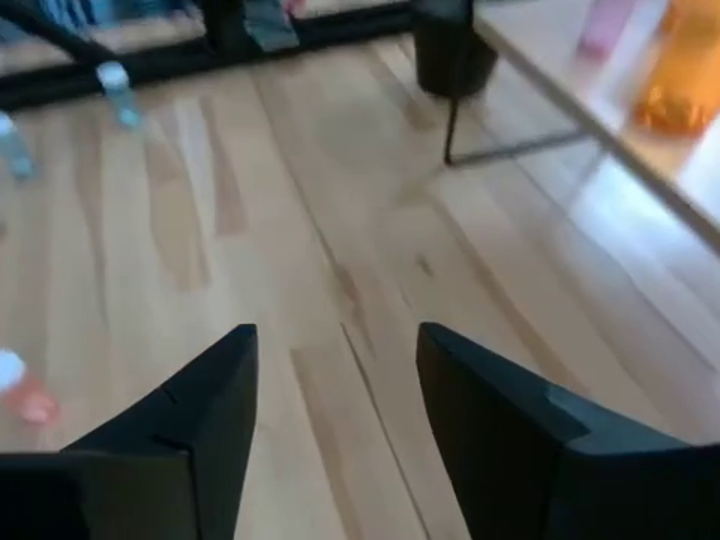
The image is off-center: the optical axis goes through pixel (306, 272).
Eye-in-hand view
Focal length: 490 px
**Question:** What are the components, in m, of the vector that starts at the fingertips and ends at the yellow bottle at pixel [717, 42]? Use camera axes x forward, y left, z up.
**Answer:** 0.125, -0.191, 0.127

